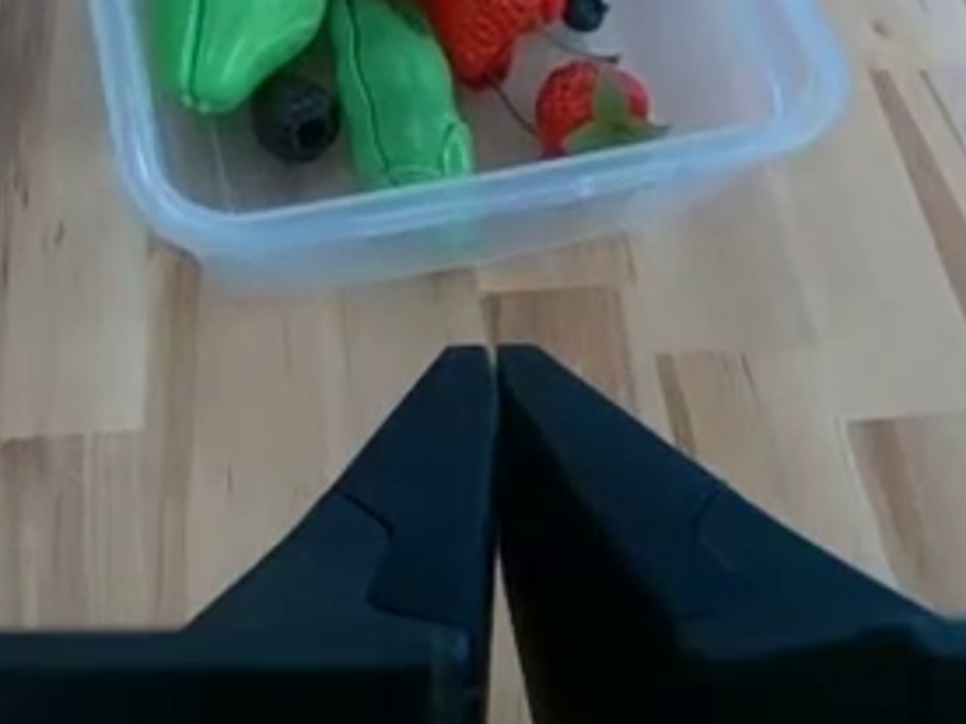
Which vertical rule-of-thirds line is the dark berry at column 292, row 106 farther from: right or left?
right

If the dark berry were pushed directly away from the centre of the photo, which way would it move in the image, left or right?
left

